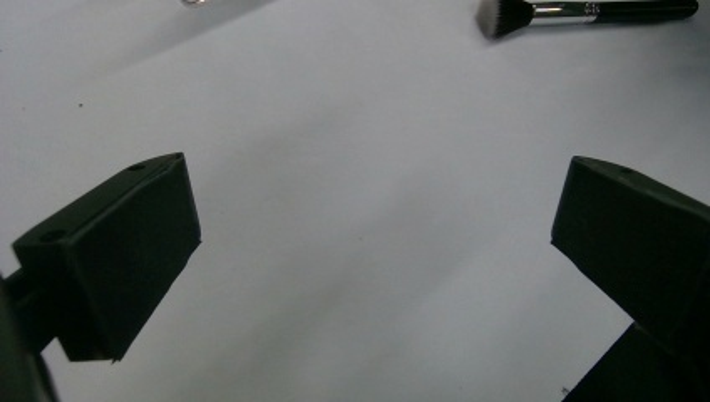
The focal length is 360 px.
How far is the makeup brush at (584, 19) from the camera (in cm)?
24.8
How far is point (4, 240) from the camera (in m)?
0.162
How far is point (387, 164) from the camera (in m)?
0.189
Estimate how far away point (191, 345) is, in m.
0.147
